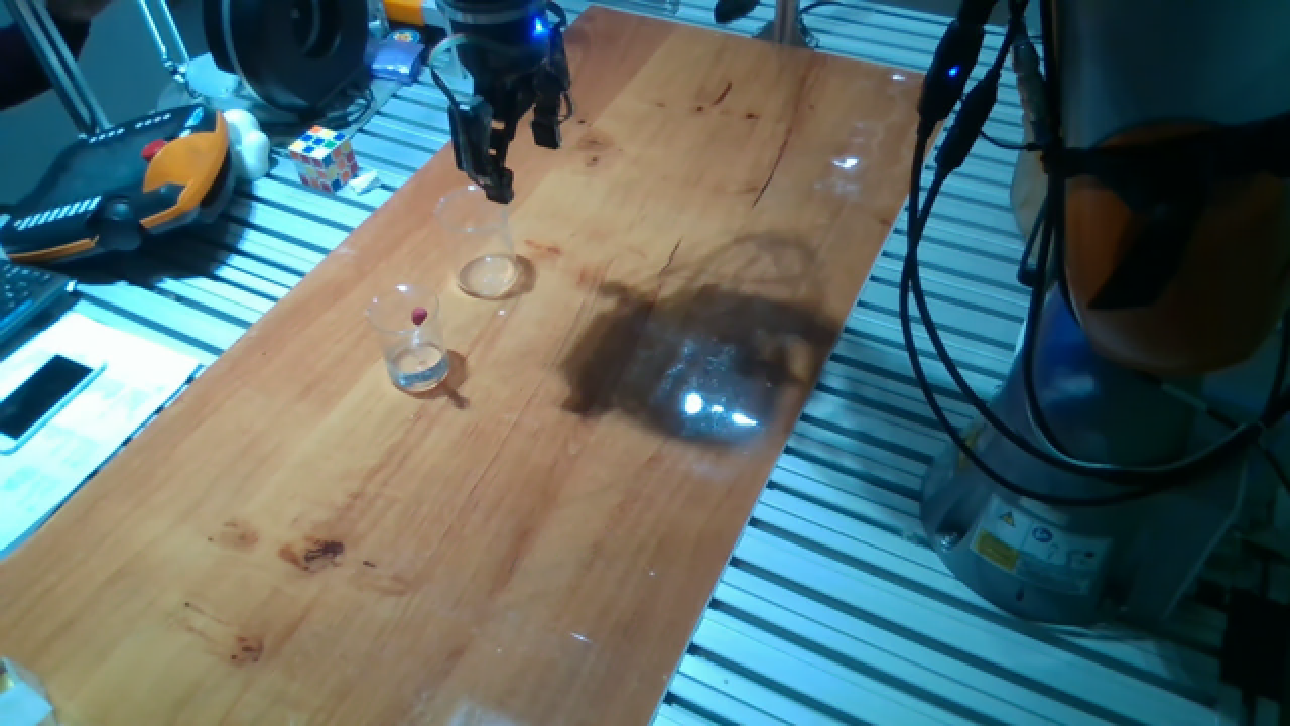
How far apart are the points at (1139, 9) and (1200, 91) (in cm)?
4.9
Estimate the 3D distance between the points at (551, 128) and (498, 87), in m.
0.111
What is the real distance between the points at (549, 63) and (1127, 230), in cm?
51.2
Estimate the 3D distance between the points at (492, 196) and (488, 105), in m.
0.084
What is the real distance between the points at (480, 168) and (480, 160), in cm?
0.7
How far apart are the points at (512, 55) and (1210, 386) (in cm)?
52.4
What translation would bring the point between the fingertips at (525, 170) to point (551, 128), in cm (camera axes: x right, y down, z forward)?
2.3, -4.0, 0.8
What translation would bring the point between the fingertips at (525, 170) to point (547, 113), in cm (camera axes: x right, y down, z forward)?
2.0, -5.1, -0.2
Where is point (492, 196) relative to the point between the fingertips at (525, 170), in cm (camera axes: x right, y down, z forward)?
-2.2, 3.1, -4.2
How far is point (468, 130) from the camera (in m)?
0.732
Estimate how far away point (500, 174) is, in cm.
78.4
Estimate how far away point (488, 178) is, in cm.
78.3
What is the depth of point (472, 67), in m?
0.728
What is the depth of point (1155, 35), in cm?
44.5
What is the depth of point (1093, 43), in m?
0.467
